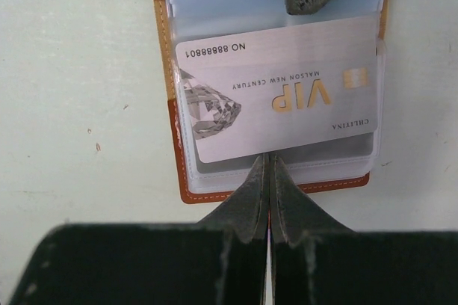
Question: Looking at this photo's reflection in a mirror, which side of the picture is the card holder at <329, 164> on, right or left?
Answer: left

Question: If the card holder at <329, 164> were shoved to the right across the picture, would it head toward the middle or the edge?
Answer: the edge

